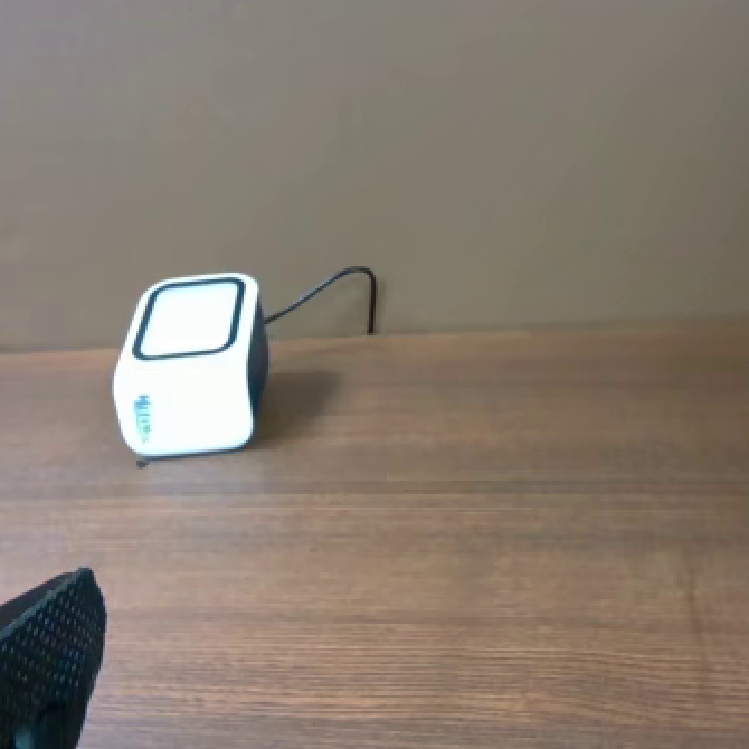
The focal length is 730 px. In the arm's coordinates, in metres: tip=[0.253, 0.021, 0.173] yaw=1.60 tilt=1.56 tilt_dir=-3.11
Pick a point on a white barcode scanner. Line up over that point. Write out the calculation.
White barcode scanner: pixel (193, 370)
Going straight down, the gripper lands: below the image
Error right in the image ≈ -0.181 m
Error up in the image ≈ 0.347 m
Image right, in the arm's axes = (cos(yaw), sin(yaw)) = (cos(1.60), sin(1.60)) = (-0.029, 1.000)
Image up, in the arm's axes = (-sin(yaw), cos(yaw)) = (-1.000, -0.029)
Move = error right × image right + error up × image up = -0.181 × (-0.029, 1.000) + 0.347 × (-1.000, -0.029) = (-0.342, -0.191) m
Target = tip + move = (0.253, 0.021) + (-0.342, -0.191) = (-0.089, -0.170) m
Length of the move = √((-0.342)² + (-0.191)²) = 0.392 m
Lined up before moving (within 0.02 m)? 0.392 ≥ 0.02, so no
